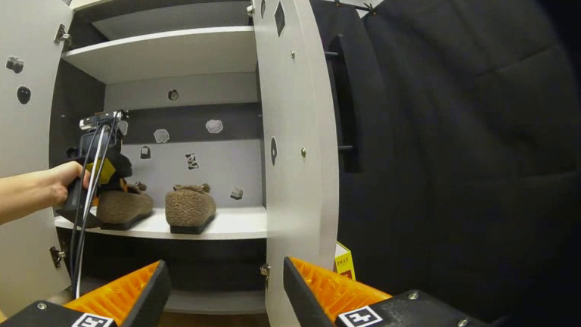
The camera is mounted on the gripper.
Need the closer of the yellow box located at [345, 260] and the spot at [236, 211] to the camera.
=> The yellow box located at [345, 260] is closer.
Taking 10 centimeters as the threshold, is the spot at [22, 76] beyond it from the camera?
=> yes
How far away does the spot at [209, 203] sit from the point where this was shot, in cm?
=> Estimated at 46.9 centimeters.
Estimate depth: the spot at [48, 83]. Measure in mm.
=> Approximately 299 millimeters.
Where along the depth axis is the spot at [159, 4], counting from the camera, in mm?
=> I'd say 446 millimeters.
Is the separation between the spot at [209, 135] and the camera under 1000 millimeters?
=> yes
